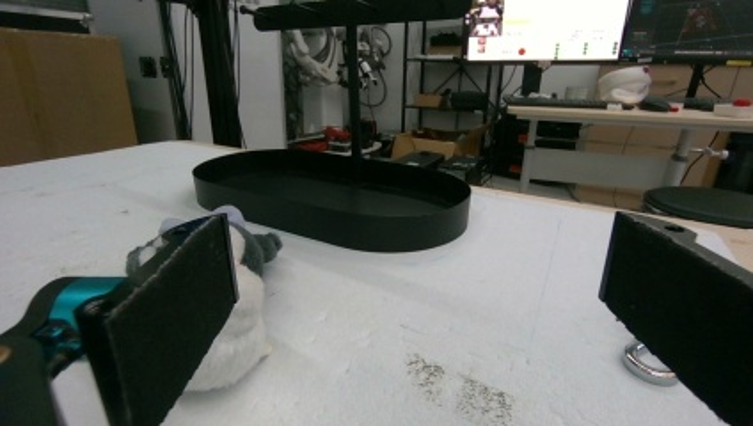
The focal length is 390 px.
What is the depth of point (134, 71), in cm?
216.1
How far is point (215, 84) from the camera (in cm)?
137.1
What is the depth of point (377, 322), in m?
0.215
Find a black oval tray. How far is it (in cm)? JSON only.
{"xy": [356, 203], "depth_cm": 39.4}
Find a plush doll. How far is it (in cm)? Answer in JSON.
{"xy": [238, 350], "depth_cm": 15.6}
